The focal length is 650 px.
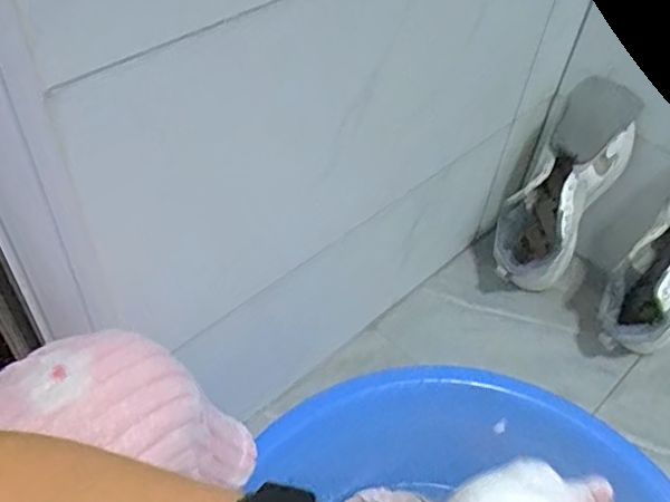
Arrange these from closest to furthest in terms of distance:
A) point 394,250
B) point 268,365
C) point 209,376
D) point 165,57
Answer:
point 165,57, point 209,376, point 268,365, point 394,250

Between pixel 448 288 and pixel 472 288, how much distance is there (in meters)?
0.044

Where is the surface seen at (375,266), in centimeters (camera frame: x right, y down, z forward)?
(5.2, 1.9, 82.7)

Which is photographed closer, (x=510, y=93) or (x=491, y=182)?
(x=510, y=93)

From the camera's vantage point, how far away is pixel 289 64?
0.484 m

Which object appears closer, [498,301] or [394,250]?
[394,250]

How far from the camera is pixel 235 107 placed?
0.483 m

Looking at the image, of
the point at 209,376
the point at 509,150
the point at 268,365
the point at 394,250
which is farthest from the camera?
the point at 509,150

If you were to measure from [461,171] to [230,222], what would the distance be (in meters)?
0.387

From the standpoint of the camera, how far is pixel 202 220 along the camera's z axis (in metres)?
0.555

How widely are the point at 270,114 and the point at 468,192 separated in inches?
18.55

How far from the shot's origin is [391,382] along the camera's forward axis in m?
0.641

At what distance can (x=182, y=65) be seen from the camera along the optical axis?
41.6cm

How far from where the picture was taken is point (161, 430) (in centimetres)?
32.4

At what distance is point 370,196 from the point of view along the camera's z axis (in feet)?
2.303

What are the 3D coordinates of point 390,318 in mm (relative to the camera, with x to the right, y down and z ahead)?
(80, 98, 940)

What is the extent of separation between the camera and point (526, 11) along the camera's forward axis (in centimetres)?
71.0

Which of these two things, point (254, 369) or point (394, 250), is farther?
point (394, 250)

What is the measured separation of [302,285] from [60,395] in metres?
0.406

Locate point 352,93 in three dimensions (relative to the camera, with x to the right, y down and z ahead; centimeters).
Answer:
(1.5, -13.4, 55.4)

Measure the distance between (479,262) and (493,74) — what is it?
37.1 centimetres

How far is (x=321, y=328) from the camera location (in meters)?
0.808

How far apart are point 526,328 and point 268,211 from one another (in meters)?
0.516
